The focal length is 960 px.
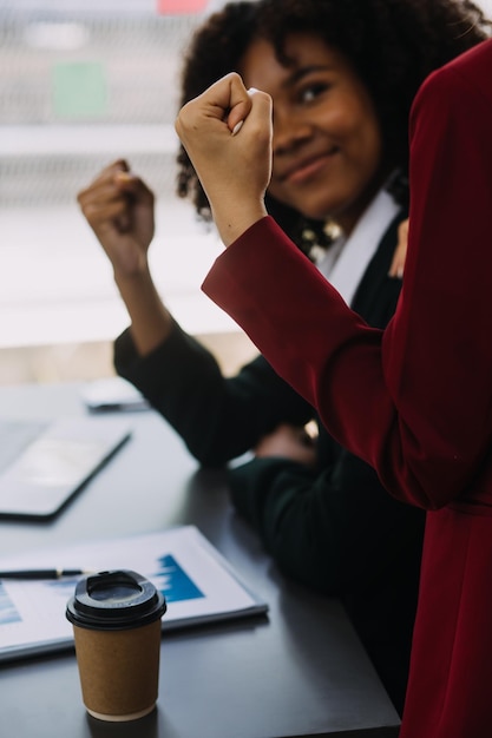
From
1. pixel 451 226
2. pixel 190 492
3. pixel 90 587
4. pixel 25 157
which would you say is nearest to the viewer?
pixel 451 226

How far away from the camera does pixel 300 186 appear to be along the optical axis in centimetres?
146

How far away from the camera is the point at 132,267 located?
4.62 ft

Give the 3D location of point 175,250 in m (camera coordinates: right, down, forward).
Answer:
(-0.20, -0.34, 2.74)

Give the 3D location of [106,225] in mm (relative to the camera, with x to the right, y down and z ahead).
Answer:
(-209, -215, 1437)

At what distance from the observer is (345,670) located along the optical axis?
2.72ft

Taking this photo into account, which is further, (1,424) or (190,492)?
(1,424)

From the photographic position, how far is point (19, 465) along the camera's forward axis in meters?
1.38

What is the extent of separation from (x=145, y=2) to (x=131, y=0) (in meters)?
0.04

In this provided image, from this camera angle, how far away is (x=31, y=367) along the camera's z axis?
279cm

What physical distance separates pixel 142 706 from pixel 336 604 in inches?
11.2

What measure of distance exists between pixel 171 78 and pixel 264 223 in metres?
2.01

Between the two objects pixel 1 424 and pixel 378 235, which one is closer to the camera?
pixel 378 235

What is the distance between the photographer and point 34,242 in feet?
8.78

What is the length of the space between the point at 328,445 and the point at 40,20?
1.68m

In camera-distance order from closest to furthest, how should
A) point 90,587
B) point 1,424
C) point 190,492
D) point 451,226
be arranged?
point 451,226
point 90,587
point 190,492
point 1,424

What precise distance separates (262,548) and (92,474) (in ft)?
1.10

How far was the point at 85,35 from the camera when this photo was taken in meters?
2.49

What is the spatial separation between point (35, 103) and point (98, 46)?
0.22m

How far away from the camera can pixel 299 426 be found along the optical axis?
156 cm

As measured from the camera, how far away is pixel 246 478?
1167mm

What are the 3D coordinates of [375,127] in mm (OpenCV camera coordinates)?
(190, -352, 1397)

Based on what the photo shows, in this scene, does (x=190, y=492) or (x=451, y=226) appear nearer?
(x=451, y=226)
